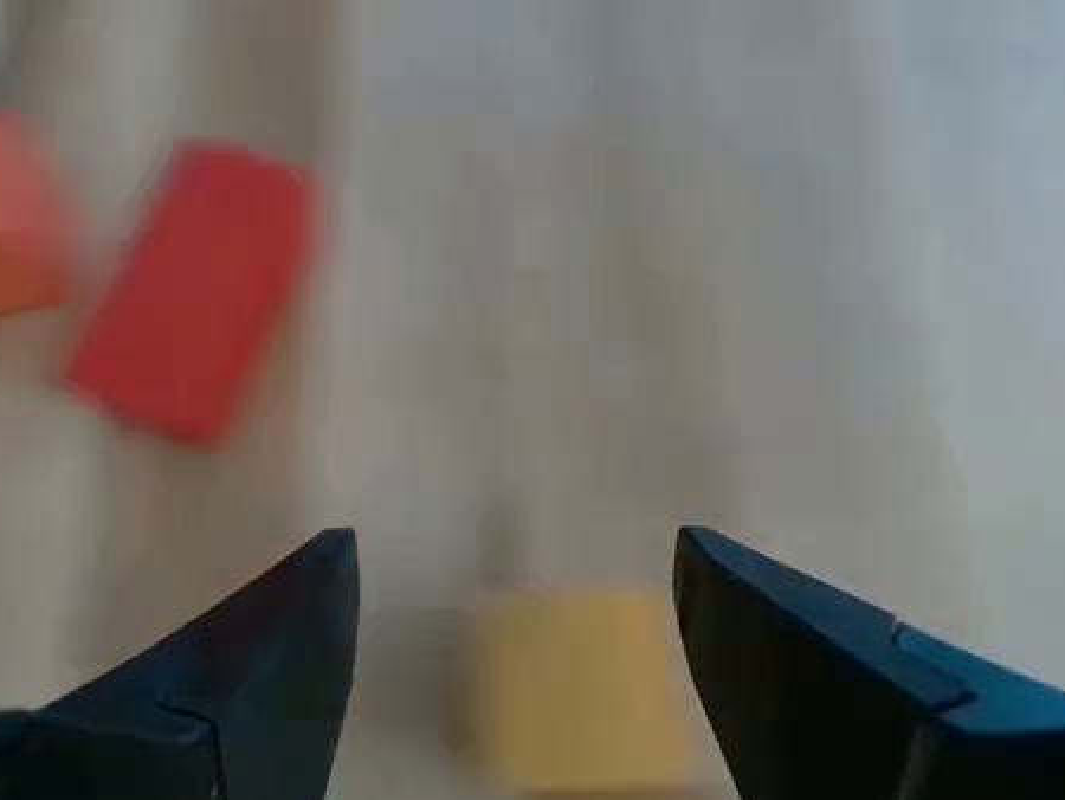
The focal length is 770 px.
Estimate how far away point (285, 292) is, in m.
0.166
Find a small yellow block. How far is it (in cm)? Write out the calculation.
Pixel: (583, 725)
Endpoints: (583, 592), (583, 789)
Span in pixels = 789 - 592 = 197 px
Real span: about 3.5 cm
Depth = focal length * real span / span in pixels = 770 * 3.5 / 197 = 13.7 cm
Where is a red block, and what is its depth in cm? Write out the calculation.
Pixel: (178, 332)
Endpoints: (136, 419), (261, 156)
Span in pixels = sqrt((261 - 136)^2 + (419 - 156)^2) = 291 px
Real span: about 6.1 cm
Depth = focal length * real span / span in pixels = 770 * 6.1 / 291 = 16.1 cm
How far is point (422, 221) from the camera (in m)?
0.175
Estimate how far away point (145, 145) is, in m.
0.180
